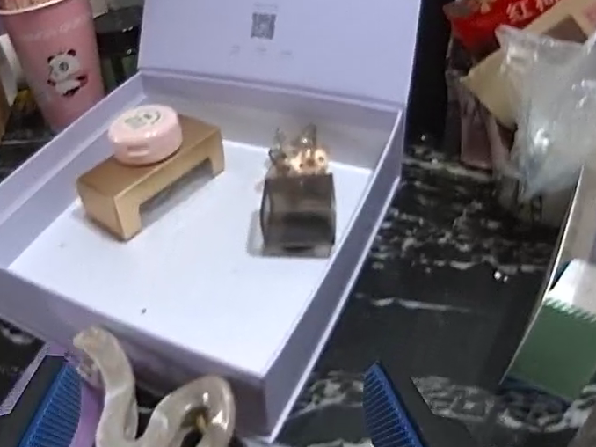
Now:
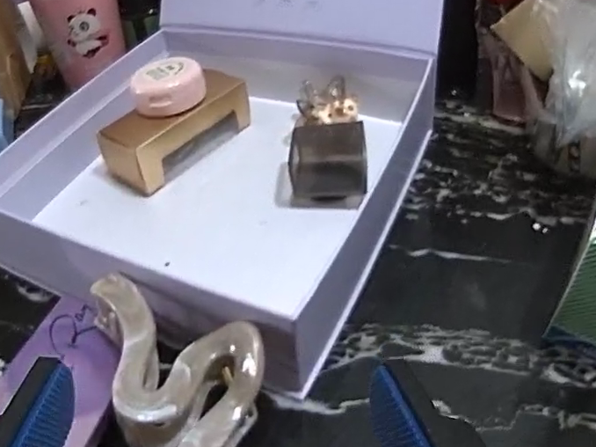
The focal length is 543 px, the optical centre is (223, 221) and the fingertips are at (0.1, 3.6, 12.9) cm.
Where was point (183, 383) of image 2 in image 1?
[161, 433]
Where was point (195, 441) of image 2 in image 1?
out of view
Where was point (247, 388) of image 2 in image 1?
[219, 437]
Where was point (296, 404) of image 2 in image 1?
out of view
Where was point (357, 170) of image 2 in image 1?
[326, 221]
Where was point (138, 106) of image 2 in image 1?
[116, 153]
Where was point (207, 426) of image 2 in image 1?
out of view
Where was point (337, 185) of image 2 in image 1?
[307, 235]
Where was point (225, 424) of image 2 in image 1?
out of view
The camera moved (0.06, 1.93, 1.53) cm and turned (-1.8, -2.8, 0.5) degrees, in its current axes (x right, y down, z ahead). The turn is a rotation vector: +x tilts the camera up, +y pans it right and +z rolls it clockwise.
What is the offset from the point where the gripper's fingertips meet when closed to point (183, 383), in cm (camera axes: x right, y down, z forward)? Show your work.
Same point in image 1: (161, 433)
Lens distortion: too large to triangulate
Estimated depth ≈ 20.0 cm
Right of the camera ≈ -1.5 cm
Down from the camera ≈ 6.2 cm
From the fingertips = (right, down, depth) - fingertips = (-1.5, 6.2, 20.0) - (0.1, 3.6, 12.9) = (-1.6, 2.6, 7.1) cm
Would the fingertips close on that exact spot? no
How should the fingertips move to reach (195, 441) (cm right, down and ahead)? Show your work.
Same point in image 1: out of view, so can't triangulate
Estimated depth ≈ 18.4 cm
Right of the camera ≈ -1.0 cm
Down from the camera ≈ 7.9 cm
From the fingertips = (right, down, depth) - fingertips = (-1.0, 7.9, 18.4) - (0.1, 3.6, 12.9) = (-1.1, 4.3, 5.5) cm
Would the fingertips close on that exact spot? no
